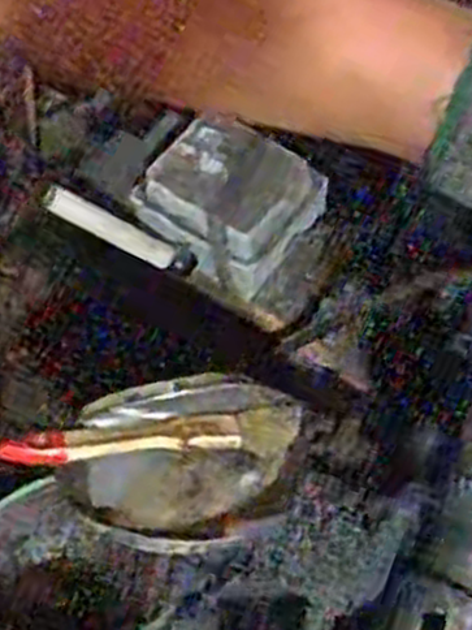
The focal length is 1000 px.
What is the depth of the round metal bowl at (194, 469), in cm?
60.9
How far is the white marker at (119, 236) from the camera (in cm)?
76.8
